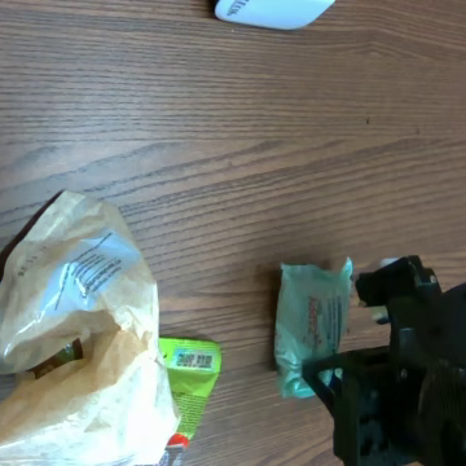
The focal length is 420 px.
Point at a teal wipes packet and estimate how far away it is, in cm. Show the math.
Pixel: (315, 290)
Opposite edges: (275, 324), (345, 330)
Size in the image = sqrt((345 - 275)^2 + (330 - 324)^2) = 70 px
Real size ≈ 5.7 cm
Distance from the camera = focal length * real size / size in the image = 420 * 5.7 / 70 = 34.2 cm
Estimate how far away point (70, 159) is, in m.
0.30
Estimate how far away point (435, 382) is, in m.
0.09
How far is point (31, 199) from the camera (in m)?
0.29
